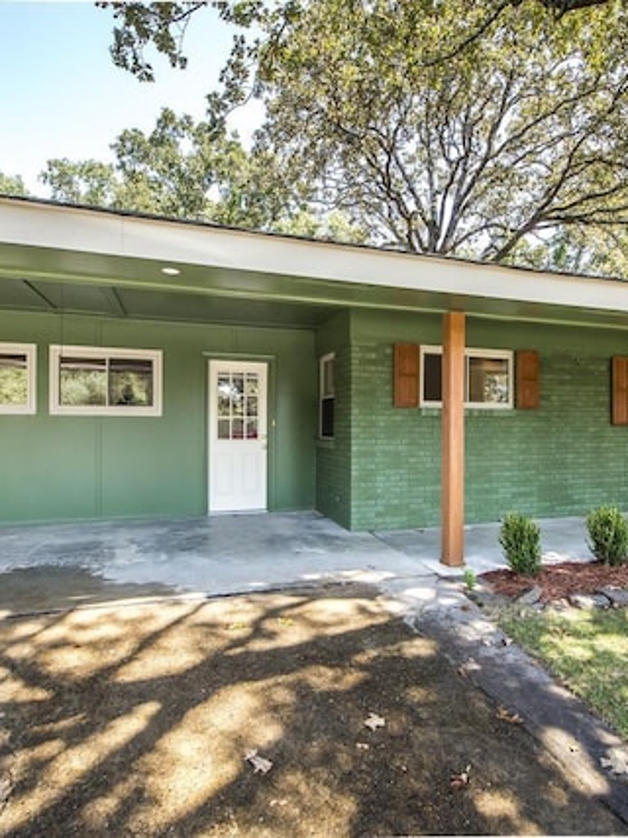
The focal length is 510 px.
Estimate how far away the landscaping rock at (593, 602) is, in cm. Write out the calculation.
Opposite edges: (569, 602), (611, 600)
Actual size ≈ 31.6 cm
Size in the image = √((611 − 569)² + (602 − 600)²) = 42 px
Distance = focal length × actual size / size in the image = 510 × 31.6 / 42 = 383.7 cm
